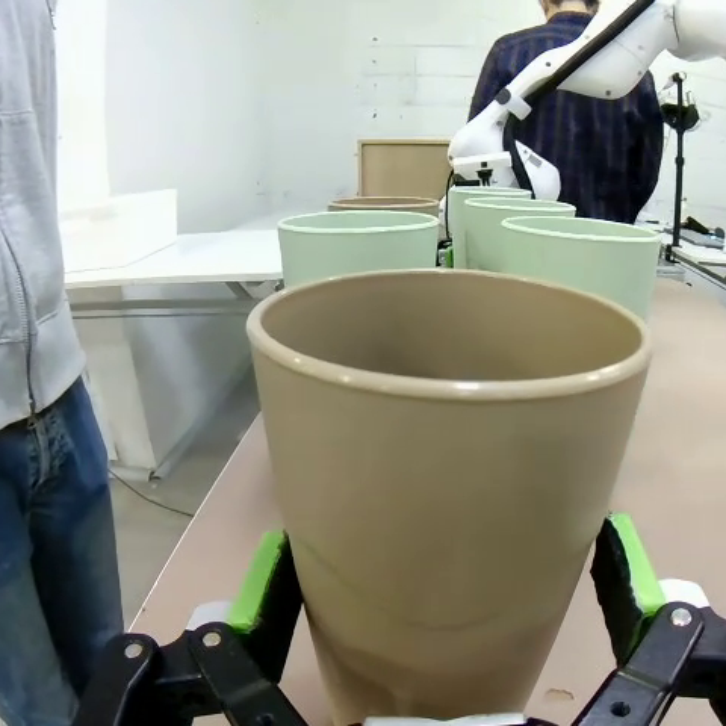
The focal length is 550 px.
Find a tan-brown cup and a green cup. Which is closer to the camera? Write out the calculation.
Tan-brown cup: at (448, 409), depth ≈ 7.3 cm
Green cup: at (324, 245), depth ≈ 24.8 cm
Comparison: 7.3 < 24.8
Closer to the camera: tan-brown cup
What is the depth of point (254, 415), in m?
2.507
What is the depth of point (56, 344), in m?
0.474
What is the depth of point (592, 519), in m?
0.095
